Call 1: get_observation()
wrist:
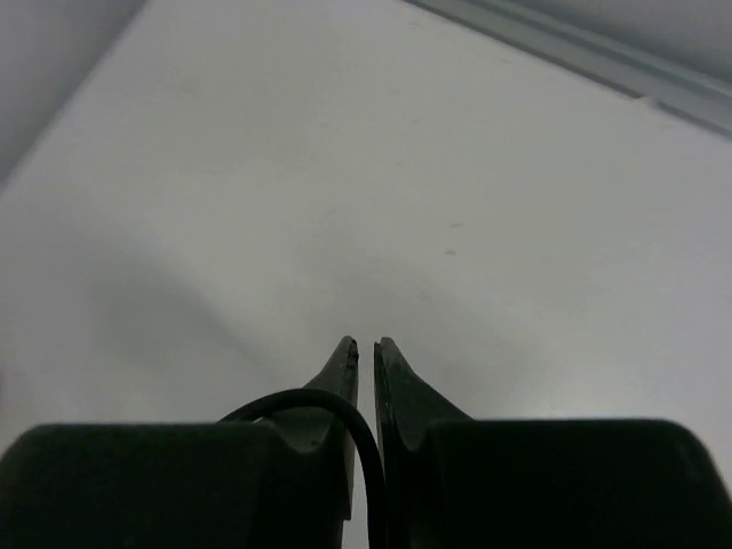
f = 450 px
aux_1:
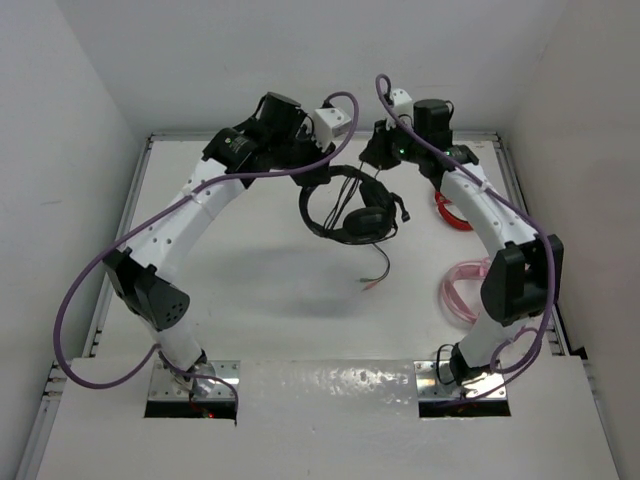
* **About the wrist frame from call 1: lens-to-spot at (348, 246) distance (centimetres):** 44.2
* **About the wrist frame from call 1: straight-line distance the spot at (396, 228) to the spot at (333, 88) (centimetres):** 18.5
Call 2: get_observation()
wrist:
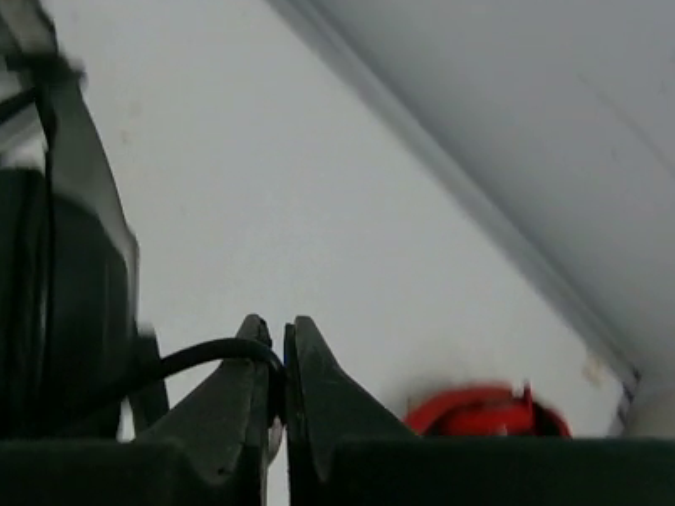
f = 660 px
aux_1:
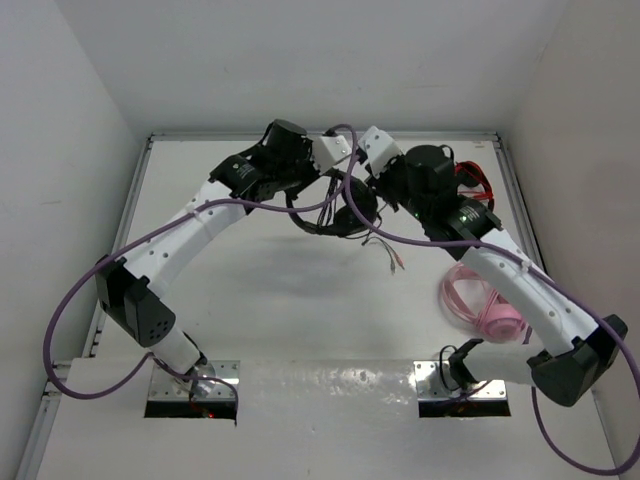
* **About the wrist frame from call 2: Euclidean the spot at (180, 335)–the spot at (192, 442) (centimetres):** 40.6
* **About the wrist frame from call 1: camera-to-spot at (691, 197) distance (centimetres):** 36.0
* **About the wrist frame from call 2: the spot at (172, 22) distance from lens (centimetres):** 53.2
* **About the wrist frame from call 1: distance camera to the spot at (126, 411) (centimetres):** 47.4
